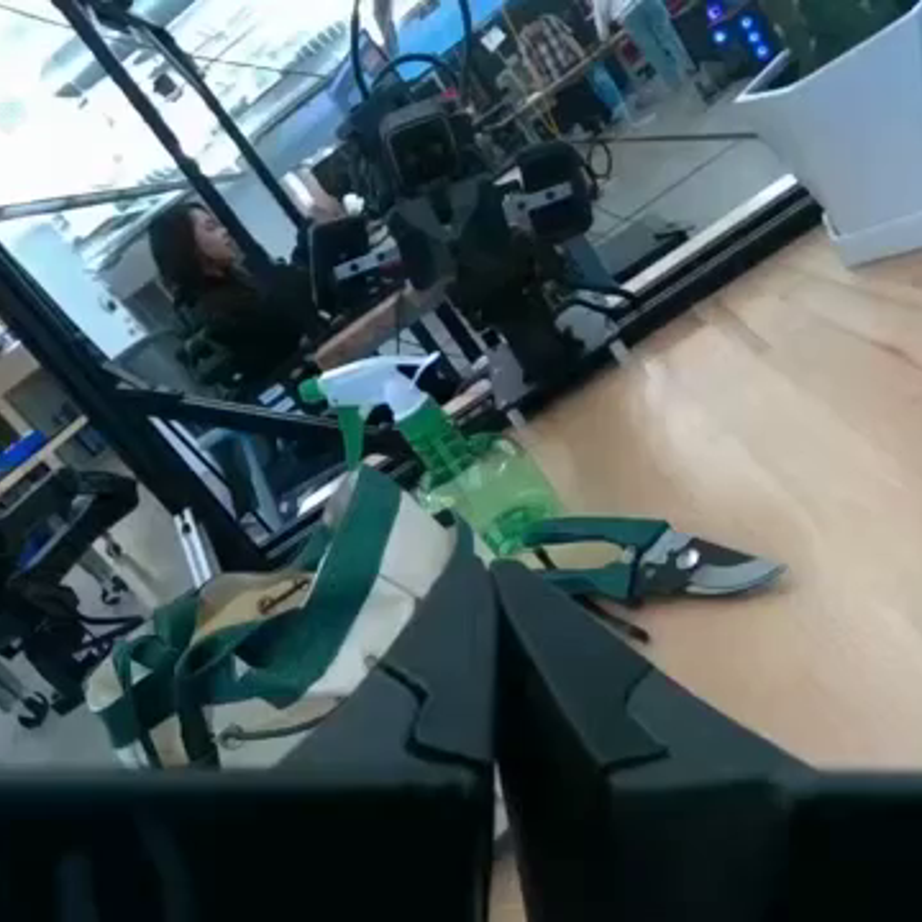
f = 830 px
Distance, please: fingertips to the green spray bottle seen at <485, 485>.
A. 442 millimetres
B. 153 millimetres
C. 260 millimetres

A

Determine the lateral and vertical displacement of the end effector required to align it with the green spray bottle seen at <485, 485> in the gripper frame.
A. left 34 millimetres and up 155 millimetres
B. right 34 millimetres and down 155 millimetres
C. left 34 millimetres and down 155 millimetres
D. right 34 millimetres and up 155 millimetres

B

